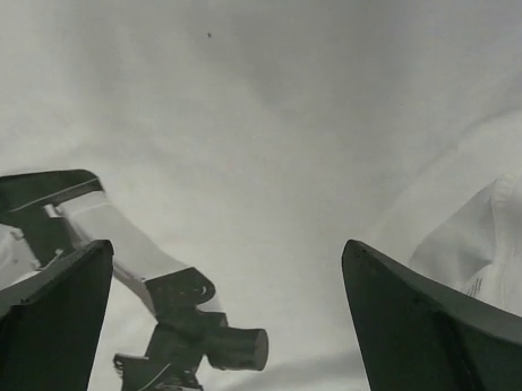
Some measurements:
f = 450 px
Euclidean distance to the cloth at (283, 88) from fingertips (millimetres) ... 96
